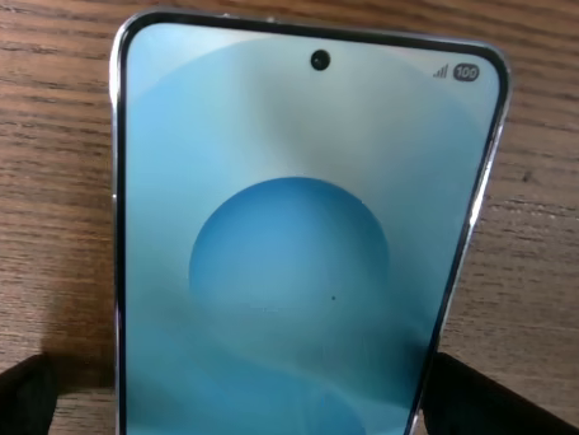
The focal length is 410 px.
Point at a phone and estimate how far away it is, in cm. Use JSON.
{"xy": [306, 134], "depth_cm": 7.5}
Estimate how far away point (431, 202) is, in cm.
8.0
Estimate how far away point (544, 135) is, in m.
0.087
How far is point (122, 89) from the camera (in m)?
0.072
